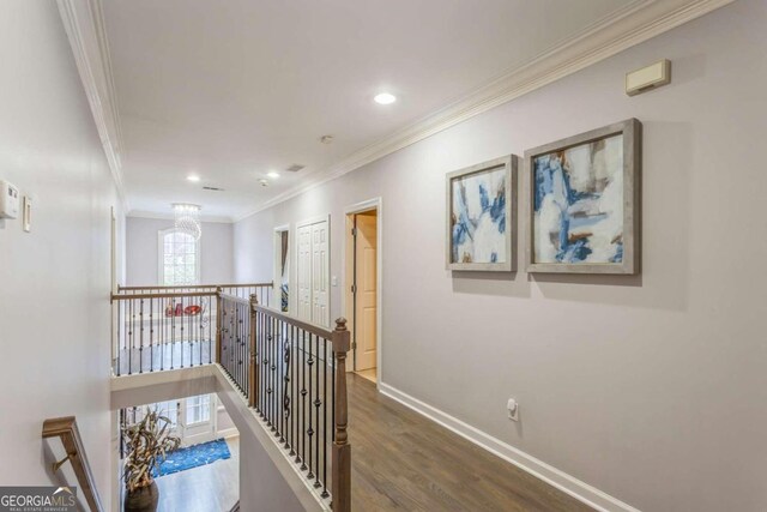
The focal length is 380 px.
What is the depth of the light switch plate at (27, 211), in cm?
130.4
